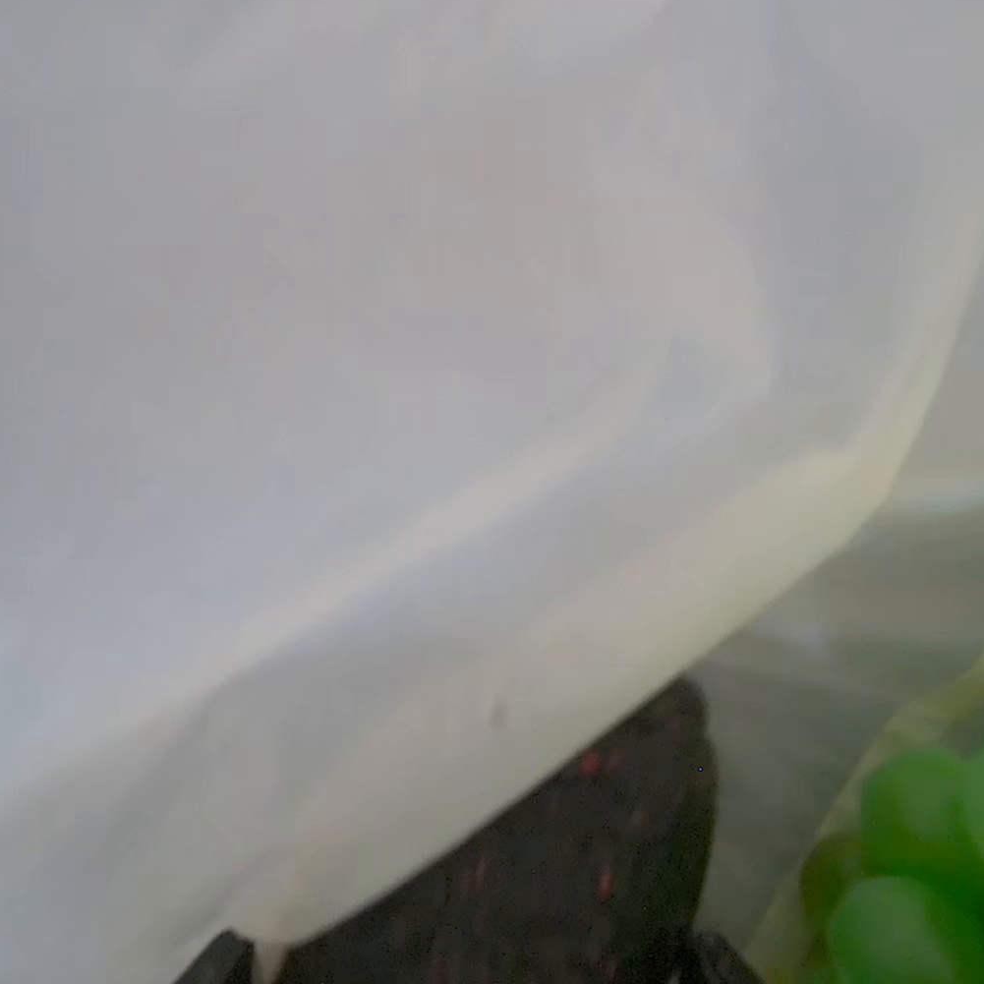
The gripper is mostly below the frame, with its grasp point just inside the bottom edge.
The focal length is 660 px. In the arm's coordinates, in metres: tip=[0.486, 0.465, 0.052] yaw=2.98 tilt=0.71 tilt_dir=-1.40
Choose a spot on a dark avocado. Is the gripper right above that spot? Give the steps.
Dark avocado: at (492, 913)
Where the gripper would land: (470, 960)
Error right in the image ≈ 0.009 m
Error up in the image ≈ 0.013 m
Image right, in the arm's axes = (cos(yaw), sin(yaw)) = (cos(2.98), sin(2.98)) = (-0.987, 0.161)
Image up, in the arm's axes = (-sin(yaw), cos(yaw)) = (-0.161, -0.987)
Move = error right * image right + error up * image up = 0.009 * (-0.987, 0.161) + 0.013 * (-0.161, -0.987) = (-0.011, -0.011) m
Target = tip + move = (0.486, 0.465) + (-0.011, -0.011) = (0.475, 0.454) m
Length of the move = sqrt((-0.011)^2 + (-0.011)^2) = 0.016 m
Lined up (within 0.02 m)? 0.016 < 0.02, so yes
